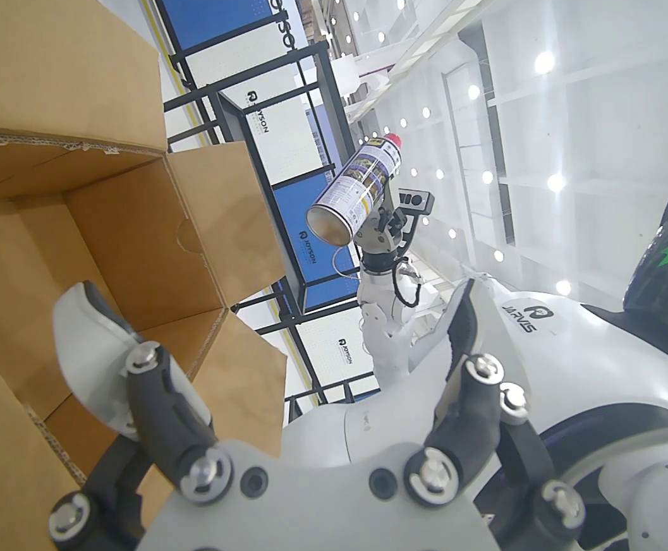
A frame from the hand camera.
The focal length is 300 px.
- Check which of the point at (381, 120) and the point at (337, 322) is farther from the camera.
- The point at (381, 120)
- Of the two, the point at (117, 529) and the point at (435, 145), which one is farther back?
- The point at (435, 145)
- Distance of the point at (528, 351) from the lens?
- 1.2 feet
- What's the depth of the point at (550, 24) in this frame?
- 12.5 feet
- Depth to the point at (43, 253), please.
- 1.1 feet
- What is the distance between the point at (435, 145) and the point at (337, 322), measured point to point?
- 15.6 feet
